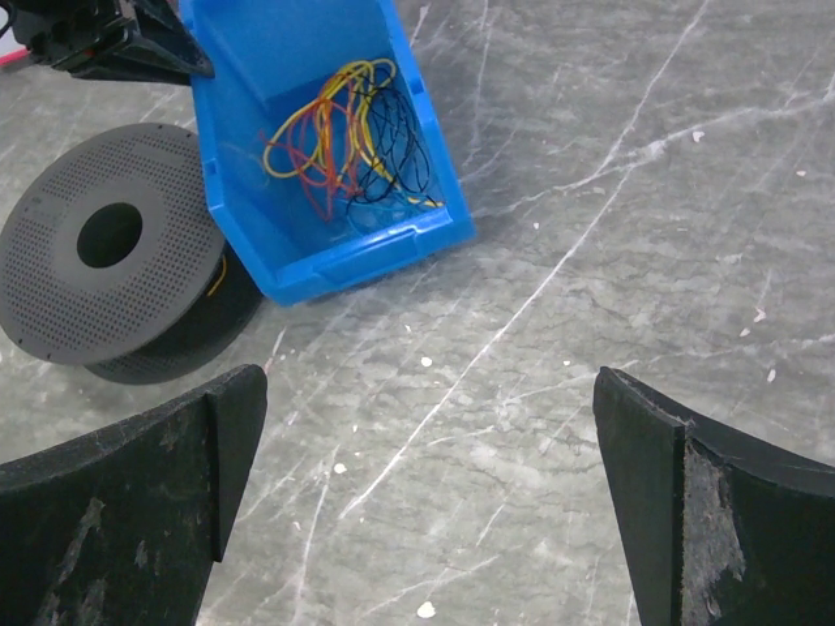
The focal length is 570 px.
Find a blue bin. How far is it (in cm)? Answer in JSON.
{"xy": [279, 44], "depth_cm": 46.6}
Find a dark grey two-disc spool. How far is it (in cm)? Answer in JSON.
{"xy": [127, 296], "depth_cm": 39.5}
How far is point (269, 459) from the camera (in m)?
0.404
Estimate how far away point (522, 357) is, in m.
0.395
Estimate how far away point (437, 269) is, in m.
0.431
